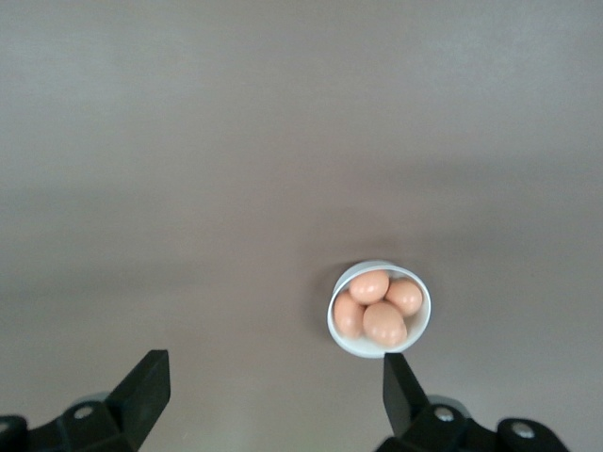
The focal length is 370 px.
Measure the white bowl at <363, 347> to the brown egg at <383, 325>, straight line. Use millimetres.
I'd say 59 millimetres.

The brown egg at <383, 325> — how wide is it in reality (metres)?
About 0.042 metres.

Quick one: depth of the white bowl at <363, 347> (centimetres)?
Depth: 43.0 centimetres.

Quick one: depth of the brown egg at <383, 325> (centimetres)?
Roughly 38.8 centimetres.

